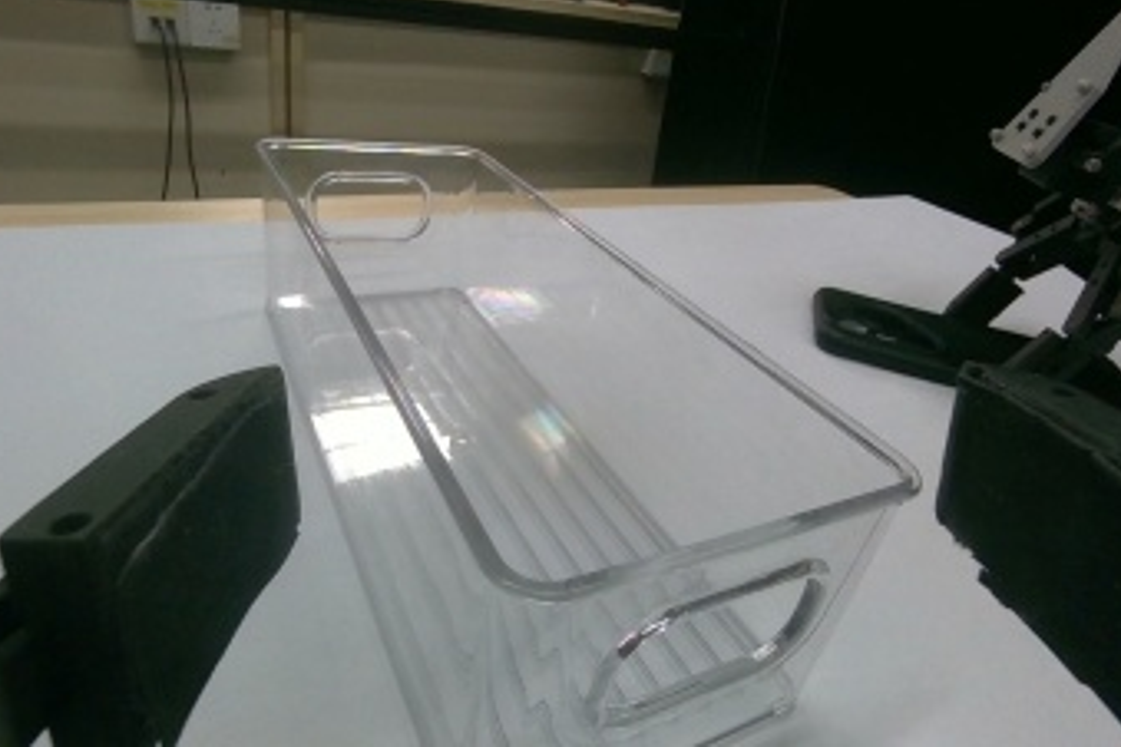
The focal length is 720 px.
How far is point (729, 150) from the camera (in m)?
1.609
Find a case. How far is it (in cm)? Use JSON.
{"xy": [616, 504], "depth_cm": 24.0}
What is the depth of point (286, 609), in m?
0.193
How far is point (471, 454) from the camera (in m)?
0.254
